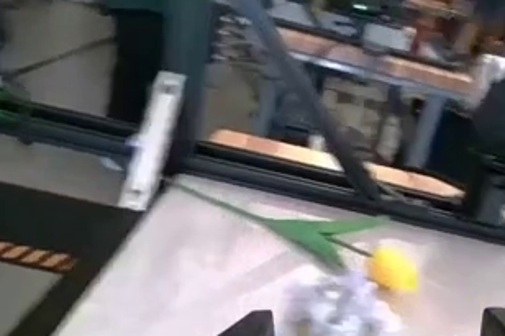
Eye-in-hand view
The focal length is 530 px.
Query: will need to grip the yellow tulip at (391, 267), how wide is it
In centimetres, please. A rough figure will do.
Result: Approximately 4 centimetres.
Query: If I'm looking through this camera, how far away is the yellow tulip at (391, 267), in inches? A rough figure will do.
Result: Approximately 18 inches.
